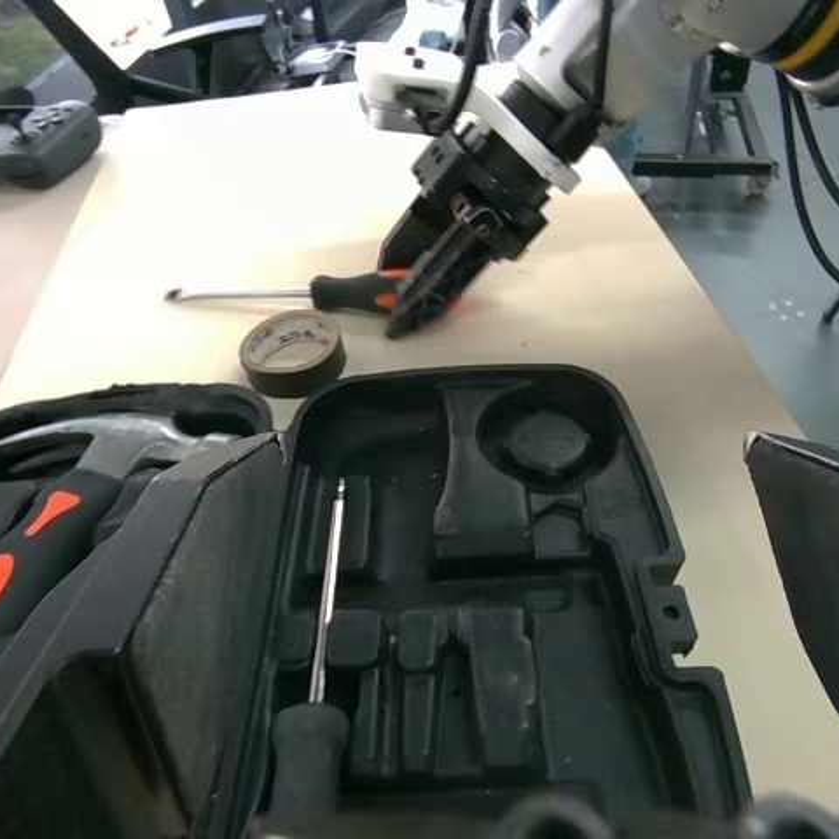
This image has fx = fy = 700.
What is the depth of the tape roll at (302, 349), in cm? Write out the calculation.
Actual size ≈ 5.2 cm
Edge pixels: (247, 378), (339, 331)
Size in the image = √((339 - 247)² + (378 - 331)²) = 103 px
Depth = focal length × actual size / size in the image = 700 × 5.2 / 103 = 35.3 cm
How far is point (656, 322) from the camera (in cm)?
35.9
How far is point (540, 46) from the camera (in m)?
0.305
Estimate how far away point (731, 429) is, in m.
0.303
